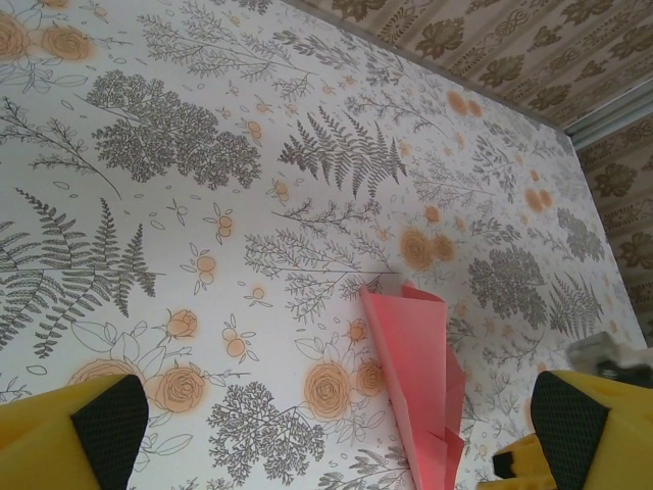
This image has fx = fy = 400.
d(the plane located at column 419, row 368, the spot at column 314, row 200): 16 cm.
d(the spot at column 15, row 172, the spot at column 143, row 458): 18 cm.
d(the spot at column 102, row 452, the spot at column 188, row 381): 18 cm.
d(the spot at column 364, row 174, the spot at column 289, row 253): 13 cm.
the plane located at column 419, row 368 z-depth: 30 cm.
